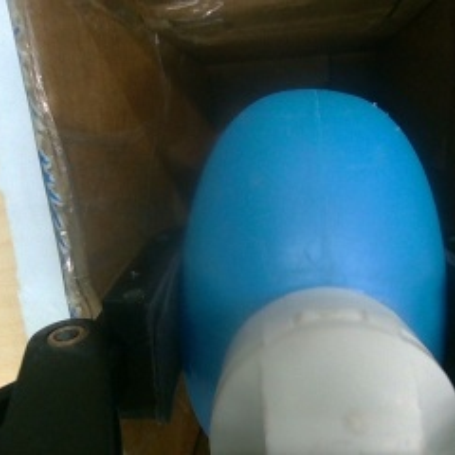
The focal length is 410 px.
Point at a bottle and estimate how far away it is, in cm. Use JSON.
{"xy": [315, 254], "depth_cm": 7.0}
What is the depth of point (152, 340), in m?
0.07
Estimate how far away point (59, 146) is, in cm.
8.2
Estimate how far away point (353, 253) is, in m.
0.07
